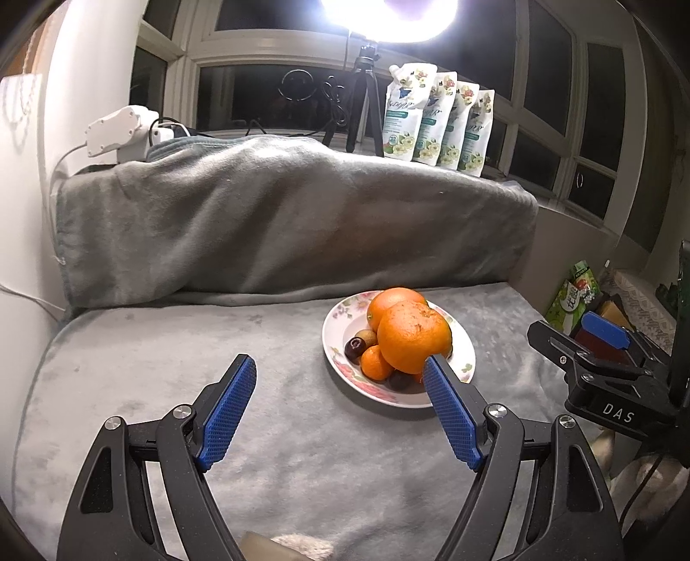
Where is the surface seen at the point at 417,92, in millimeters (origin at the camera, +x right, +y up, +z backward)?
(155, 387, -406)

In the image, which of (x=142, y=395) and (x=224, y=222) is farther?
(x=224, y=222)

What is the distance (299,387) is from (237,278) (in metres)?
0.180

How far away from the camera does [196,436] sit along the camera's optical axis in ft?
0.215

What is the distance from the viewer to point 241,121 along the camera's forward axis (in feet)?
2.865

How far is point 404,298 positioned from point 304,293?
0.496 feet

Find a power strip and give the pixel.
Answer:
(117,133)

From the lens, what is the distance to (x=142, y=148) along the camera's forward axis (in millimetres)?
229

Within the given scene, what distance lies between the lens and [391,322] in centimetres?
23.0

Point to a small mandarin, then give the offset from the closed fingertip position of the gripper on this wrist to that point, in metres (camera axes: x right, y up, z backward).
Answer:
(375,364), offset (0.036, -0.042, -0.126)

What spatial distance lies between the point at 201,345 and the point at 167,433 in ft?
0.798

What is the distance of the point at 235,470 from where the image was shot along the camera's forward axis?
17.0cm

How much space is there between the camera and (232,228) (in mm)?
292

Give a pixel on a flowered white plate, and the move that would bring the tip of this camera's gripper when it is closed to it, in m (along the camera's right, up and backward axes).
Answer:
(467, 351), offset (0.152, -0.042, -0.153)

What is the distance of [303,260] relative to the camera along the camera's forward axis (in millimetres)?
347

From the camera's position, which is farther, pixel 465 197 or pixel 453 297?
pixel 453 297

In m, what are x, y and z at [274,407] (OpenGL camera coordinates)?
(-0.063, -0.116, -0.231)

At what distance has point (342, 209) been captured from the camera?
31.6 cm

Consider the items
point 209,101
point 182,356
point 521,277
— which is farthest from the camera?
point 209,101

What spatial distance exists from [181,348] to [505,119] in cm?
165.0
